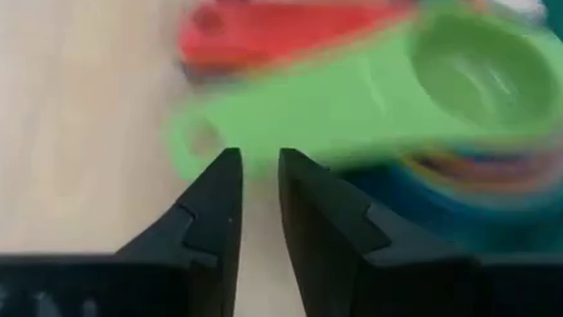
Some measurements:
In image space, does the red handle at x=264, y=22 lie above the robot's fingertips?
yes
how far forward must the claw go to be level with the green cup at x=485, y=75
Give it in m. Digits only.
0.029
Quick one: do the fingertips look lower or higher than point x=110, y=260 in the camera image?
higher
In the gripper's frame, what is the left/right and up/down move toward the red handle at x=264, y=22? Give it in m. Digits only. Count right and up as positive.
(0.002, 0.032)
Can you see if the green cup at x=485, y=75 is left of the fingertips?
no
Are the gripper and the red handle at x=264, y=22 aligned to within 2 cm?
no
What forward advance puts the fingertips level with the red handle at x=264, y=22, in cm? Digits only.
4.1
